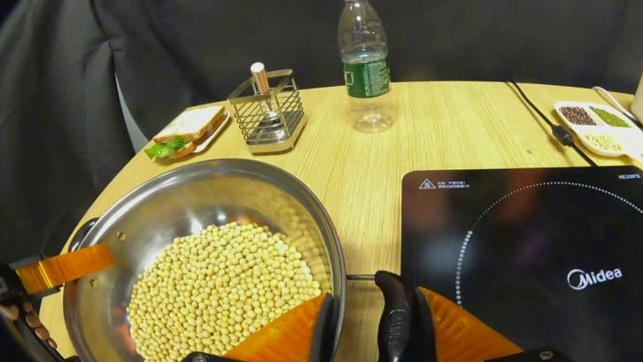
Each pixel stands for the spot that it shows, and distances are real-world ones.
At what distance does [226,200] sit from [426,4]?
1.753 ft

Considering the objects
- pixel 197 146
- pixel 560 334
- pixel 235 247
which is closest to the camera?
pixel 560 334

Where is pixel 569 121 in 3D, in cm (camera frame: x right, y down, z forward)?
(36.0, -10.0, 28.6)

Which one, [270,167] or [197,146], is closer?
[270,167]

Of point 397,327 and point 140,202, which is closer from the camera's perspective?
point 397,327

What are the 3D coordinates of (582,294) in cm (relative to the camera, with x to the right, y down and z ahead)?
(15.5, 8.4, 10.2)

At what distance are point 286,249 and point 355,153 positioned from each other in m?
0.184

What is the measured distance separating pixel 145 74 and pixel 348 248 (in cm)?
82.4

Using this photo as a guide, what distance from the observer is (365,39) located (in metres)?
0.305

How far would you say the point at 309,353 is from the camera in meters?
0.086

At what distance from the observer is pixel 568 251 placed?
0.426 ft

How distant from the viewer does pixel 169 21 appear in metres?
0.557

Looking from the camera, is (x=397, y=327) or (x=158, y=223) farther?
(x=158, y=223)

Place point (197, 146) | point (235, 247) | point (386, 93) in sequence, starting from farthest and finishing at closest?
point (197, 146) > point (386, 93) > point (235, 247)

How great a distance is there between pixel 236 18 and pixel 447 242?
662 mm

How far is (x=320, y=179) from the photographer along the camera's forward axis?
335 millimetres

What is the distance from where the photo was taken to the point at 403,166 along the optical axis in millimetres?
320

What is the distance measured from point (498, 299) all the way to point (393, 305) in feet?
0.244

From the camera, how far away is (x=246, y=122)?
409mm

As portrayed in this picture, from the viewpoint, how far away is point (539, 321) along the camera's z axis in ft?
0.346

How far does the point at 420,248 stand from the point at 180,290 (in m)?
0.210

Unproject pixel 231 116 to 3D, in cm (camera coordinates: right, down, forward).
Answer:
(-19.2, -15.0, 55.6)

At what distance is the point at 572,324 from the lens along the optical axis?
9.2 cm
